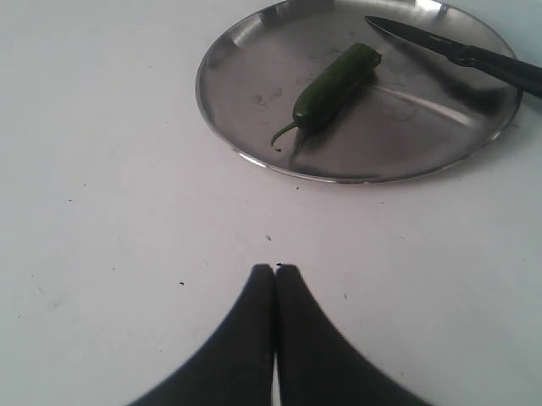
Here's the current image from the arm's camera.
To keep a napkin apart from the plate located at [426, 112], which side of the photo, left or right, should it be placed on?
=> Left.
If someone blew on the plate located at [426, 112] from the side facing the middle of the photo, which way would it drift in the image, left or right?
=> Right.
